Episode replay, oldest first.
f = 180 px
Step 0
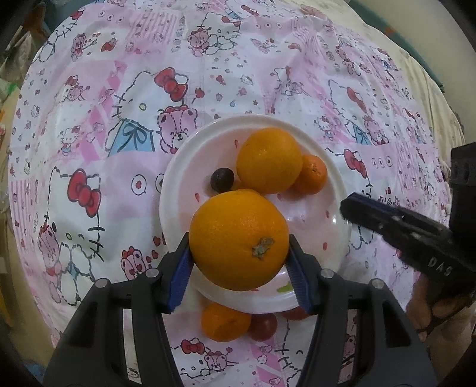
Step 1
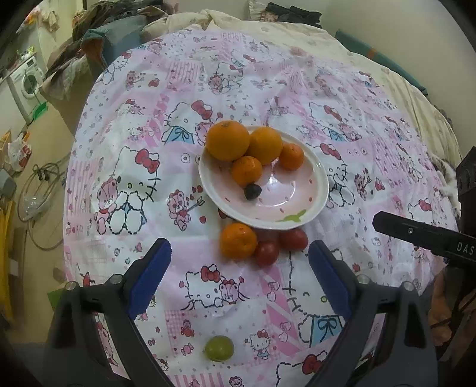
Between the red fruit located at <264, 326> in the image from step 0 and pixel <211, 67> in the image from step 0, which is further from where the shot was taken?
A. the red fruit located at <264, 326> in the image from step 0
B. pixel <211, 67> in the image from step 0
B
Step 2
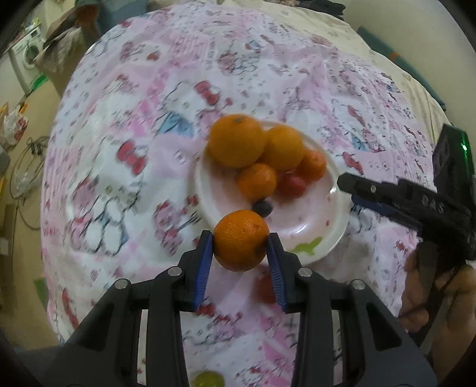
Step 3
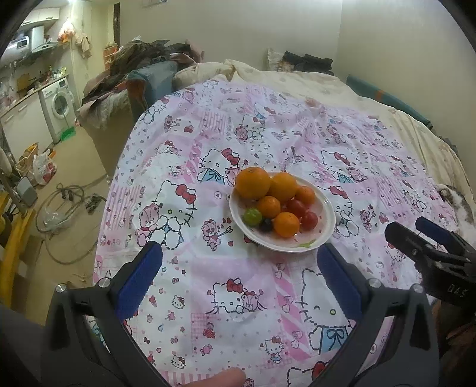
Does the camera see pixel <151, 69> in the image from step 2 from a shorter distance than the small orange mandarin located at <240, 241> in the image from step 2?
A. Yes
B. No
B
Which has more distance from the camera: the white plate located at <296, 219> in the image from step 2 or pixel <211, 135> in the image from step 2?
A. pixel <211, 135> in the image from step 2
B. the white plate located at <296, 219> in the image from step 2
B
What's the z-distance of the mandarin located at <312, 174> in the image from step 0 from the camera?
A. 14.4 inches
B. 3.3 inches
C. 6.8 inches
C
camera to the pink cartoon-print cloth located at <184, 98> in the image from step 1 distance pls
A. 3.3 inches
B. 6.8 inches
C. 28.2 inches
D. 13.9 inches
D
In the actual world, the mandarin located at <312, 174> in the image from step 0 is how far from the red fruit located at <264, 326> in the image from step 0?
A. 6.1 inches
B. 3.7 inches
A
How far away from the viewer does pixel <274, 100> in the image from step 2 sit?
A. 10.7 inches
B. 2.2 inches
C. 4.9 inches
A
